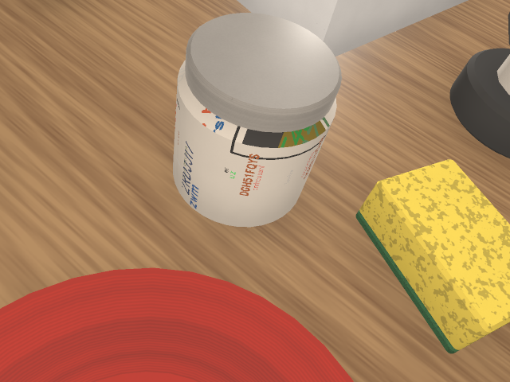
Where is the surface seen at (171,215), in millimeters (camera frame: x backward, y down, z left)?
(-266, 15, 50)

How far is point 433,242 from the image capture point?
0.790 feet

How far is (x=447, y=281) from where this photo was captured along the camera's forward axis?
23.0 cm

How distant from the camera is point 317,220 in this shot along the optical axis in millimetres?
283

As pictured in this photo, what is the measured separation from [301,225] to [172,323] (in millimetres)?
103

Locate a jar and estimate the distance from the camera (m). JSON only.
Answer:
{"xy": [251, 116], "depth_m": 0.197}

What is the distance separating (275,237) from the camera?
270mm

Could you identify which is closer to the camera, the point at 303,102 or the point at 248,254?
the point at 303,102

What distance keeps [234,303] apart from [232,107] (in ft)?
0.321

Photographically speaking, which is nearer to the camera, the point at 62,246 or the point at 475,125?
the point at 62,246

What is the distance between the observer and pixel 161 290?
0.221 metres

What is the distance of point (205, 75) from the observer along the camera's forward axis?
0.656ft

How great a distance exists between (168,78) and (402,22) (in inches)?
9.80

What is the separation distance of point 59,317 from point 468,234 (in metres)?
0.218

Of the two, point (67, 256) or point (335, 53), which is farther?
point (335, 53)

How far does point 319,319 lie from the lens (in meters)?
0.243

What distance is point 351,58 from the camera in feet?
1.309

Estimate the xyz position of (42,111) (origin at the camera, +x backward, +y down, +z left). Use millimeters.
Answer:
(-296, -53, 142)
